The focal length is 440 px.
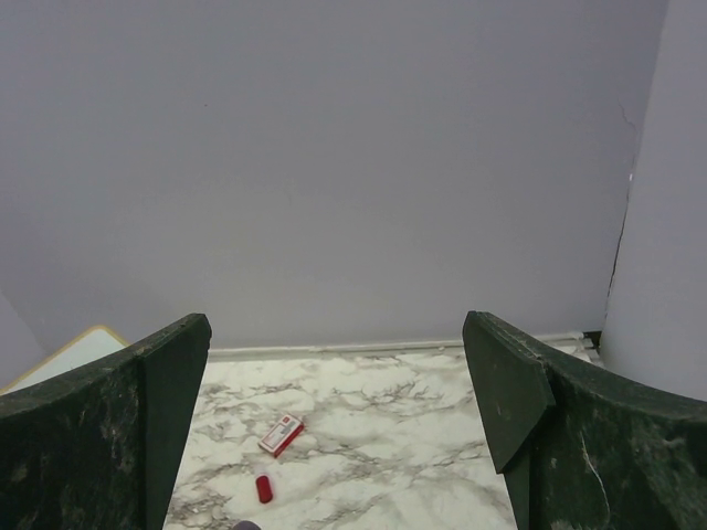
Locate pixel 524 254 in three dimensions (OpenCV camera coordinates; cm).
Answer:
(29.1, -2.2, 74.9)

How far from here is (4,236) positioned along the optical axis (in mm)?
815

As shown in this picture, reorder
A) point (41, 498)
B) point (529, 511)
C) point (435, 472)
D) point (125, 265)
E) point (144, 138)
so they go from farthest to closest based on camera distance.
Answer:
point (125, 265) → point (144, 138) → point (435, 472) → point (529, 511) → point (41, 498)

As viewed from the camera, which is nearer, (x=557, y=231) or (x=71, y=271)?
(x=557, y=231)

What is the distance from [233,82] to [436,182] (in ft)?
1.111

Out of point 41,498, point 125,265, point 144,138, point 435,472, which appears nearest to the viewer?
point 41,498

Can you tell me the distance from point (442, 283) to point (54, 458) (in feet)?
2.472

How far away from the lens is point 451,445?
26.25 inches

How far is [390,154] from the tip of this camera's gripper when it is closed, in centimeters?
55.5

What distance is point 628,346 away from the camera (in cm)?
72.4

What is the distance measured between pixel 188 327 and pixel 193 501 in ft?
2.124

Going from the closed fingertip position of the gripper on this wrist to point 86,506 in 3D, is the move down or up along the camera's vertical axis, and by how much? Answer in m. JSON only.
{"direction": "down", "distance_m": 0.026}

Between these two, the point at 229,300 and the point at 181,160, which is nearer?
the point at 181,160

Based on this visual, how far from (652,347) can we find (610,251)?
0.170 meters

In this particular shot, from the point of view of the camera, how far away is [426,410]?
2.387ft

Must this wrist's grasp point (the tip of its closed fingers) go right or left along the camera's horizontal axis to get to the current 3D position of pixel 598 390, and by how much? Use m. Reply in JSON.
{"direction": "right", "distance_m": 0.051}

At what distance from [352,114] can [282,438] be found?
20.48 inches

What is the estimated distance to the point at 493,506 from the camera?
1.900 ft

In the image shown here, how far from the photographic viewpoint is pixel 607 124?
617 mm

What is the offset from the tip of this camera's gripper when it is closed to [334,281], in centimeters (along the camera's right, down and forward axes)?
(-3.3, 0.8, 66.2)

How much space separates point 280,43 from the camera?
0.590 metres

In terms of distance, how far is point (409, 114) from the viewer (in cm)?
63.0

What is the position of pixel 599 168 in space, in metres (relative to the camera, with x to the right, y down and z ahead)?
(0.369, -0.150, 0.654)

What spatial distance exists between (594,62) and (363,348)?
60.8 cm

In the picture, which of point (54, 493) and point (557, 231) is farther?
point (557, 231)

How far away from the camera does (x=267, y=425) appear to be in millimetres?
748

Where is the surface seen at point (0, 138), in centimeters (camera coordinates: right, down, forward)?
(-57.9, -21.0, 70.1)
